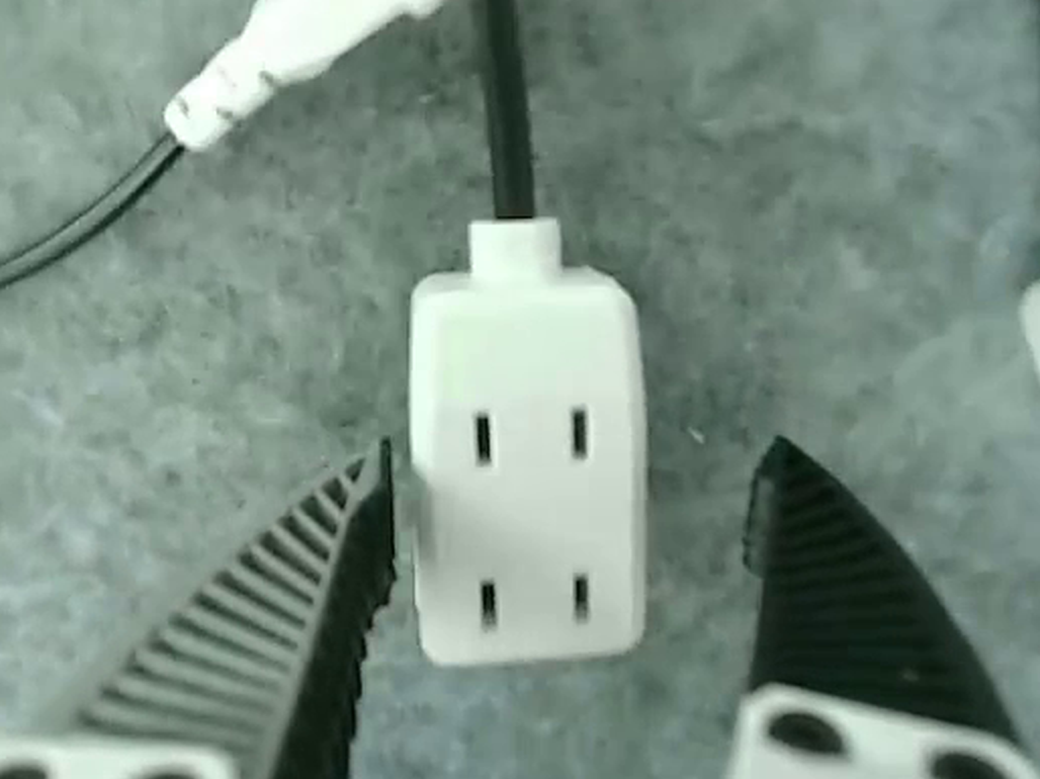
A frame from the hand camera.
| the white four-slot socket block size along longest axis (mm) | 60 |
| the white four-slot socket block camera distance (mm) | 120 |
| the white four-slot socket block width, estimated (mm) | 31 |
